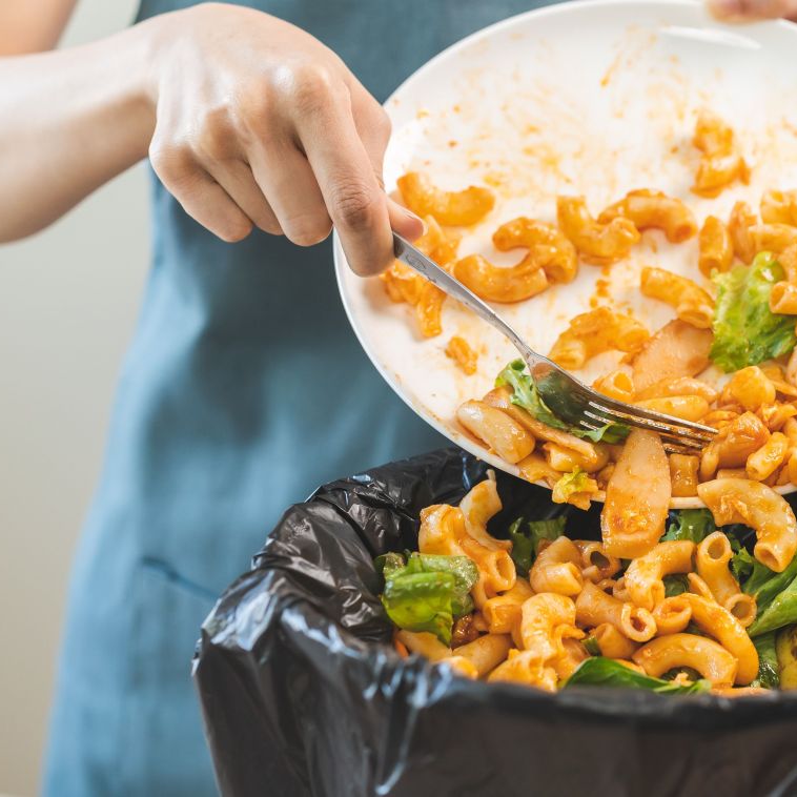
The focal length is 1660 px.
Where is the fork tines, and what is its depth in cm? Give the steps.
Pixel: (657, 424)
Opposite edges: (590, 407), (711, 441)
Size in pixels = √((711 − 590)² + (441 − 407)²) = 126 px
Real size ≈ 5.0 cm
Depth = focal length × real size ÷ size in pixels = 1660 × 5.0 ÷ 126 = 65.9 cm
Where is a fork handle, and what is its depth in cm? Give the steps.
Pixel: (456, 290)
Opposite edges: (392, 238), (535, 355)
Size in pixels = √((535 − 392)² + (355 − 238)²) = 185 px
Real size ≈ 7.2 cm
Depth = focal length × real size ÷ size in pixels = 1660 × 7.2 ÷ 185 = 64.6 cm
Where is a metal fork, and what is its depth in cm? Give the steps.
Pixel: (557, 376)
Opposite edges: (392, 249), (693, 453)
Size in pixels = √((693 − 392)² + (453 − 249)²) = 364 px
Real size ≈ 14.4 cm
Depth = focal length × real size ÷ size in pixels = 1660 × 14.4 ÷ 364 = 65.7 cm
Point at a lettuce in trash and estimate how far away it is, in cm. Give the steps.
Pixel: (629, 678)
Opposite edges: (571, 674), (710, 689)
Size in pixels = √((710 − 571)² + (689 − 674)²) = 140 px
Real size ≈ 4.8 cm
Depth = focal length × real size ÷ size in pixels = 1660 × 4.8 ÷ 140 = 56.9 cm
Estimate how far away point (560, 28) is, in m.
0.75
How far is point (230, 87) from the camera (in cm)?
59.6
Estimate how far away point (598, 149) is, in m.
0.76
